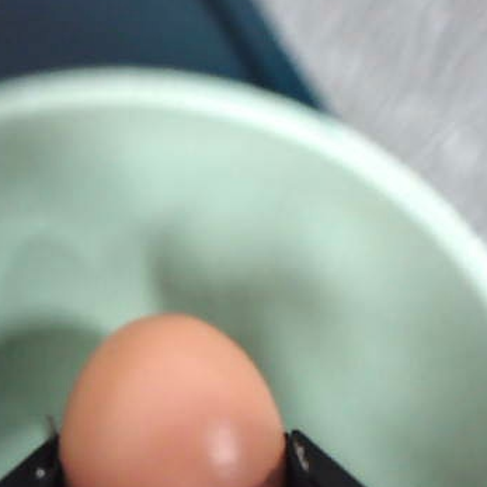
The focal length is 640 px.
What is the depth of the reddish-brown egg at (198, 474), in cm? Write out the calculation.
Physical size ~ 3.8 cm
Edge pixels: (65, 474), (284, 474)
Size in the image = 284 - 65 = 219 px
Depth = focal length * physical size / size in the image = 640 * 3.8 / 219 = 11.1 cm
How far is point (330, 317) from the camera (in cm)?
13.5
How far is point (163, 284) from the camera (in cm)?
14.7
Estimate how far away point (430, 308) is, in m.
0.119
